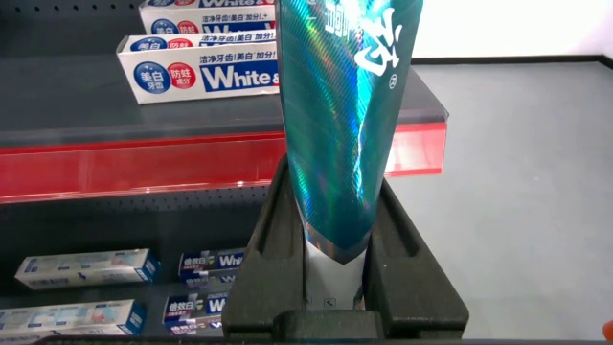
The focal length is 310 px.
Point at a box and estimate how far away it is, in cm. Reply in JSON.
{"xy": [126, 266], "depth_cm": 57.6}
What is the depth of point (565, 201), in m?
1.163
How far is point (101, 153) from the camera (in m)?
0.238
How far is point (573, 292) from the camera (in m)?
0.937
